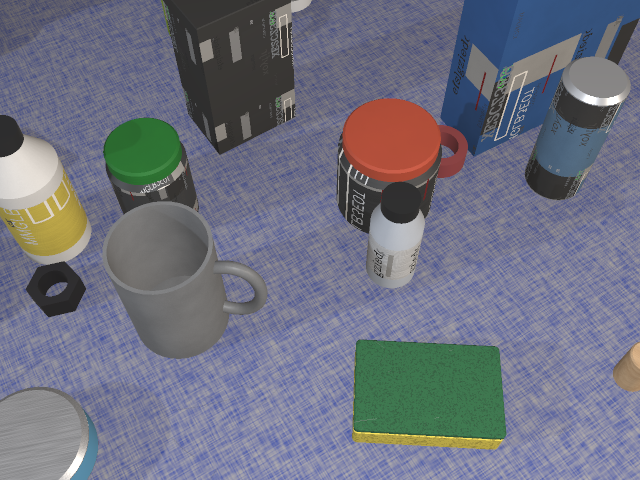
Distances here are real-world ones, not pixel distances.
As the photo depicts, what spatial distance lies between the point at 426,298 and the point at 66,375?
30.1 cm

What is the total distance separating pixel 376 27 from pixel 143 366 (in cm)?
44.5

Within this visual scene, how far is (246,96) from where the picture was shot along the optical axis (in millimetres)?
659

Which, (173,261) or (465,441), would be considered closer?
(465,441)

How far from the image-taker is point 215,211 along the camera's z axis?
66.5 cm

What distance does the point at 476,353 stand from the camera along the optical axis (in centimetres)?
55.6

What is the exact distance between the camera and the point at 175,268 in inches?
24.10

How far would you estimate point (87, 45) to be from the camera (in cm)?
78.0

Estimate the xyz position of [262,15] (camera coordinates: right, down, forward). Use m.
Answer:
(-0.047, -0.185, 0.598)

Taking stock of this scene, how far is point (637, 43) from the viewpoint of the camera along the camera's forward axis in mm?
782

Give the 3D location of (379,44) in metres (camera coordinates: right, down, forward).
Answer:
(0.064, -0.210, 0.781)

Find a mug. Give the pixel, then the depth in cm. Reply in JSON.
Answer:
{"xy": [165, 261], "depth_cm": 59.9}

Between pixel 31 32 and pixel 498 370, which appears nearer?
pixel 498 370

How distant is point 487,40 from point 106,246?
1.132 feet

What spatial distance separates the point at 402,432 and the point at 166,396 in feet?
0.613

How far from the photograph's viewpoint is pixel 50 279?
2.021 feet

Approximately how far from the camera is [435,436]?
52.9 cm

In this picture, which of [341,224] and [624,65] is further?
[624,65]
